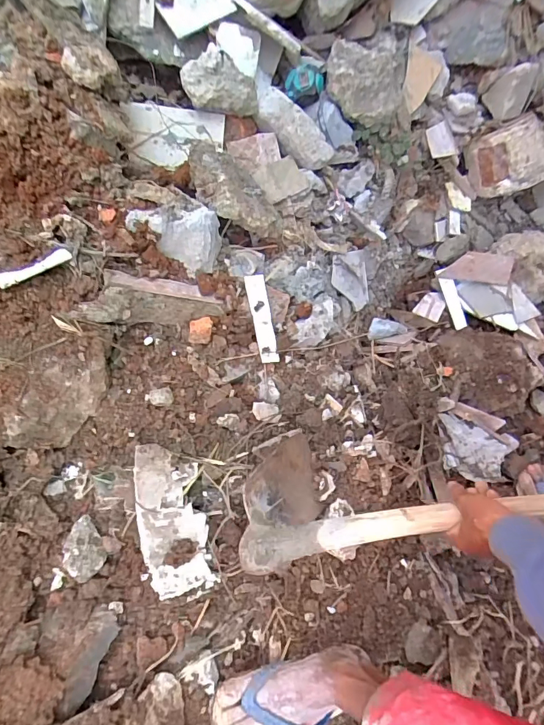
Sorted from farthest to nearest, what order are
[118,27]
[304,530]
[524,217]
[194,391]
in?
[524,217]
[118,27]
[194,391]
[304,530]

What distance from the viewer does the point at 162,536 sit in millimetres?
715

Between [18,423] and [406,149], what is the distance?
109.2 centimetres

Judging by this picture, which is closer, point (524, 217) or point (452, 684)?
point (452, 684)

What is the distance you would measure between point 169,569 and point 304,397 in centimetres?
41.1

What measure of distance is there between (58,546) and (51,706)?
0.208 metres

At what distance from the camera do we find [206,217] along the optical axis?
2.655 ft

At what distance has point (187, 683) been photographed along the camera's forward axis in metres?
0.645

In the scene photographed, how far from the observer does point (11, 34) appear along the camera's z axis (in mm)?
822

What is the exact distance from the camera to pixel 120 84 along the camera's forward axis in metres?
0.808

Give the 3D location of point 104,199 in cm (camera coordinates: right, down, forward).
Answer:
(-30.2, -29.4, 75.6)

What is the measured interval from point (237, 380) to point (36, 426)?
38.9 centimetres

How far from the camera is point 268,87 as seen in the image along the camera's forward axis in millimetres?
981

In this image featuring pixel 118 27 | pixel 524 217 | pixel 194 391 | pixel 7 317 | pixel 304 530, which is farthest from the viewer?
pixel 524 217

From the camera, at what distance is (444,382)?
3.215ft

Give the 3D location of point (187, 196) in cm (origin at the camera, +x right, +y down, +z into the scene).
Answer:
(-16.8, -32.9, 83.1)

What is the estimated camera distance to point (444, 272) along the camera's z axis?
3.863 feet

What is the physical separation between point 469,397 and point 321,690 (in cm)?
66.8

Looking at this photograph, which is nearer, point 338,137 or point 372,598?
point 372,598

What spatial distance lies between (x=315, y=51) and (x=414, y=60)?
268 mm

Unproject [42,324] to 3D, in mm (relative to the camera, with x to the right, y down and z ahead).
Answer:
(-376, -63, 686)

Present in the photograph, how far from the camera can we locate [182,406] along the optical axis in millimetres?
820

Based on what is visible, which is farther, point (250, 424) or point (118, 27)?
point (118, 27)
